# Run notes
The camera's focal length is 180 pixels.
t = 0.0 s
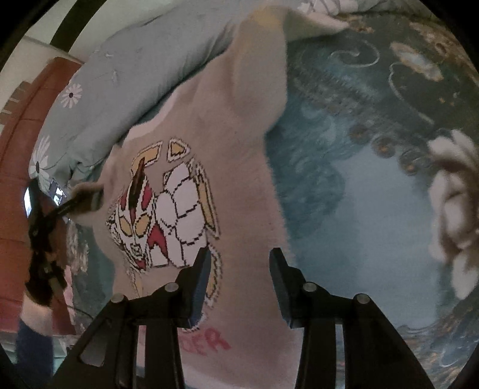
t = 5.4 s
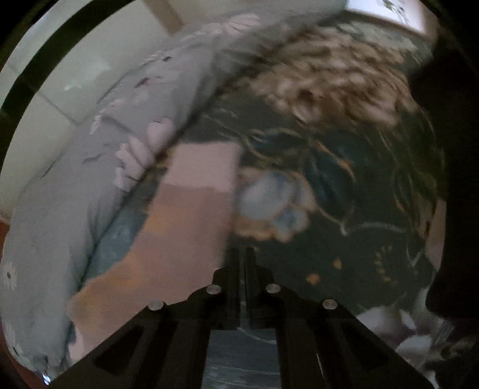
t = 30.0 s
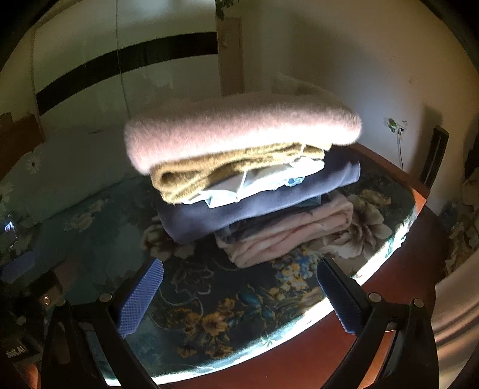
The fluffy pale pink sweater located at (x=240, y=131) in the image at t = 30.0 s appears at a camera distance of 7.7 inches.
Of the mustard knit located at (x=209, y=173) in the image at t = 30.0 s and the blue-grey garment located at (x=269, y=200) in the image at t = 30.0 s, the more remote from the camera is the blue-grey garment.
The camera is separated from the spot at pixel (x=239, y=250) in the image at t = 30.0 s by 13.1 inches.
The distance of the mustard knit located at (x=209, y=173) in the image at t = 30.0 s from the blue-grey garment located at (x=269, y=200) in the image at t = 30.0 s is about 4.3 inches.
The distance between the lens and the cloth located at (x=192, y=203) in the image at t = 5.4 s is 6.3 inches.
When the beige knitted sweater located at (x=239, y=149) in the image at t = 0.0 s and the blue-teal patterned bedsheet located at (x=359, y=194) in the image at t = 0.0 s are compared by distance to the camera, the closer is the blue-teal patterned bedsheet.
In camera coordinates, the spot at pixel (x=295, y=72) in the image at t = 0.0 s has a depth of 6.8 inches.
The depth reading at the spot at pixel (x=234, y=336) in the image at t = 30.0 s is 9.7 inches.
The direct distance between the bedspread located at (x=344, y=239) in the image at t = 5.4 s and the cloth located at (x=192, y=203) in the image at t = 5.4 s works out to 5.0 inches.
